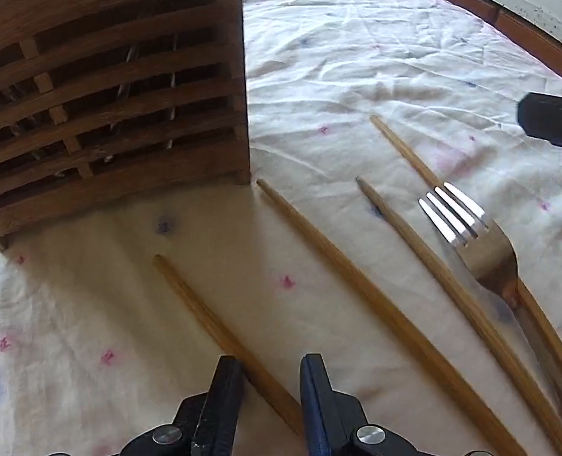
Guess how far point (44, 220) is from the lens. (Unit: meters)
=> Approx. 0.162 m
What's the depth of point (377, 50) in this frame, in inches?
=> Approx. 10.8 in
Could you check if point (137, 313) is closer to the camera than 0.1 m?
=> Nope
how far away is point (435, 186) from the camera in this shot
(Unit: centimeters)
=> Approx. 17.9 cm
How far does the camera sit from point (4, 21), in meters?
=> Approx. 0.081 m
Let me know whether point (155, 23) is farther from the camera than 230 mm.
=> Nope
